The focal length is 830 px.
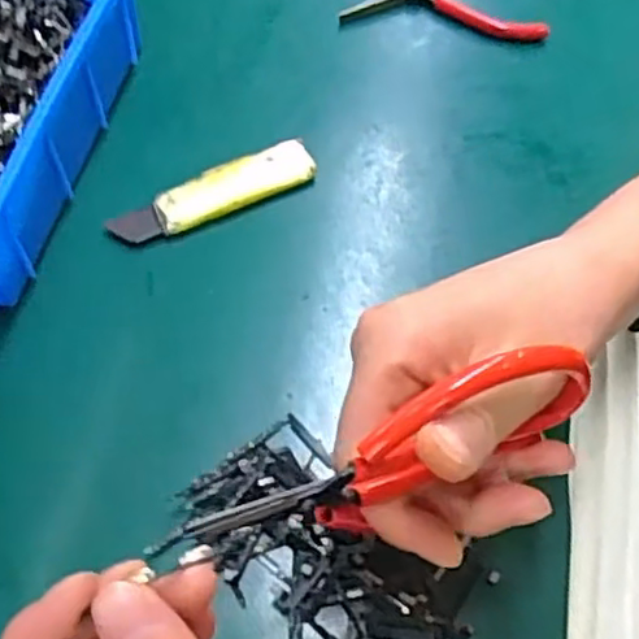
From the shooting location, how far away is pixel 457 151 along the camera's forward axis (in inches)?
17.34

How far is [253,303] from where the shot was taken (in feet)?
1.304

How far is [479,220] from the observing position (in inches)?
16.53

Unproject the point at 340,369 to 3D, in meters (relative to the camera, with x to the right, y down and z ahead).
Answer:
(0.010, 0.023, 0.383)

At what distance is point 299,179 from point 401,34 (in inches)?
4.92

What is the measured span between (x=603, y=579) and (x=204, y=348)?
19.5 cm

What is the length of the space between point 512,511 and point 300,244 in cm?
18.7

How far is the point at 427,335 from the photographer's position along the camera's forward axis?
26.0cm

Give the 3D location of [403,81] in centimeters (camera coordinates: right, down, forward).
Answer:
(4.6, -13.2, 46.2)

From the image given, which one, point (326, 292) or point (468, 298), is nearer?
point (468, 298)

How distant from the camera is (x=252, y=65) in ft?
1.536

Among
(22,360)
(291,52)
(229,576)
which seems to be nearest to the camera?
(229,576)

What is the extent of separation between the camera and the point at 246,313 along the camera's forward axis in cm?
39.6

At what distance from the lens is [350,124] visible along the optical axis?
447 millimetres

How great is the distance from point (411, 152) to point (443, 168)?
0.019m

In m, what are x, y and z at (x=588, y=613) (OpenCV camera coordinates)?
(0.103, 0.112, 0.325)

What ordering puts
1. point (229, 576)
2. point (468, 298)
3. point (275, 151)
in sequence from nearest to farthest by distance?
point (468, 298) → point (229, 576) → point (275, 151)

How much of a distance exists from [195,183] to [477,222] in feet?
0.469

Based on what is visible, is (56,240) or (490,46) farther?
(490,46)

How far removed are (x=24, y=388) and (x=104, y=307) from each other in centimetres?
5.2

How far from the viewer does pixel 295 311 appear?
394 mm

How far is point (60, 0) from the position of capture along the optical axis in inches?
16.85

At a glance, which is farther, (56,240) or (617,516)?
(56,240)
